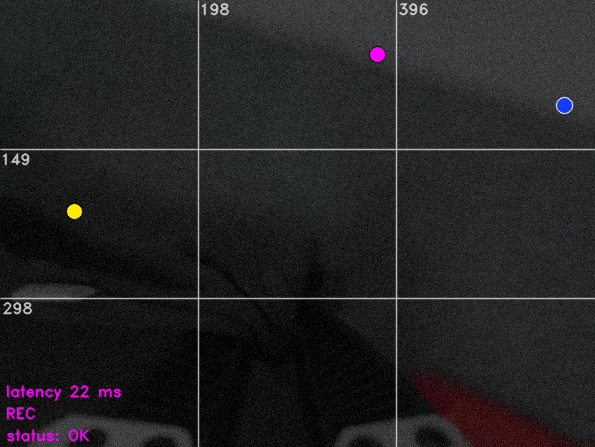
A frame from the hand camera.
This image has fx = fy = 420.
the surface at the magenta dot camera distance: 13.2 in
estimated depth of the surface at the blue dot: 14.2 in
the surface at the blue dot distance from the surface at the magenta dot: 6.7 in
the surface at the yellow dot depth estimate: 9.0 in
